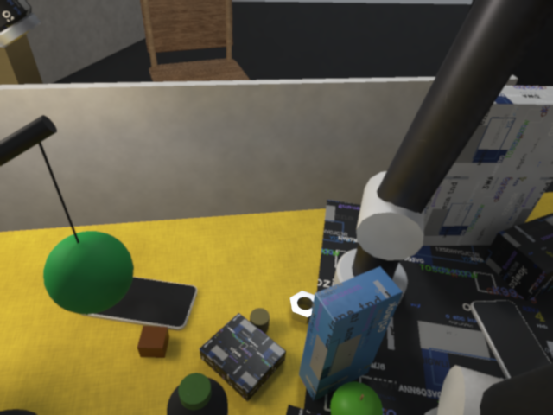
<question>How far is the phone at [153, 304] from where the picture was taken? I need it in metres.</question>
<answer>0.593 metres.</answer>
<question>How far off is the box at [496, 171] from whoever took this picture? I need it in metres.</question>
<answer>0.617 metres.</answer>
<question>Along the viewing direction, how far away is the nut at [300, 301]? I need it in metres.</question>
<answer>0.607 metres.</answer>
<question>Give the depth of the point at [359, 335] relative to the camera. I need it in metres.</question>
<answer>0.440 metres.</answer>
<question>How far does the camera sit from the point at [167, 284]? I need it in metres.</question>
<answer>0.622 metres.</answer>
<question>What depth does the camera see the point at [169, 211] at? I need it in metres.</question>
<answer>1.104 metres.</answer>
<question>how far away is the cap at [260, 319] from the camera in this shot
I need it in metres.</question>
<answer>0.563 metres.</answer>
